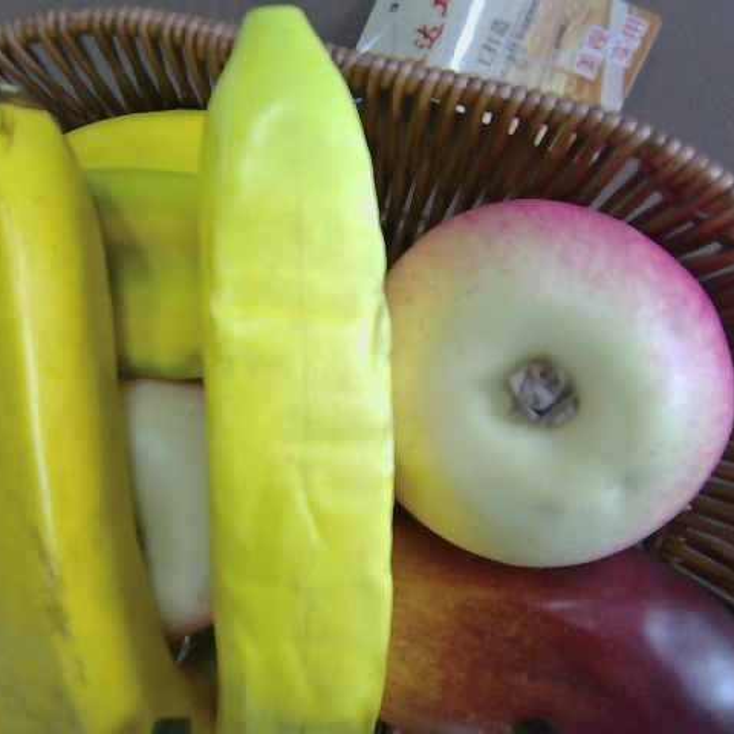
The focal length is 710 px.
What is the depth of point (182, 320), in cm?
16.0
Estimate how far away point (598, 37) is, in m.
0.183
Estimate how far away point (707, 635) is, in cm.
15.7
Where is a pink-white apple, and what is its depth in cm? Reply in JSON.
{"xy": [563, 373], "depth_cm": 13.2}
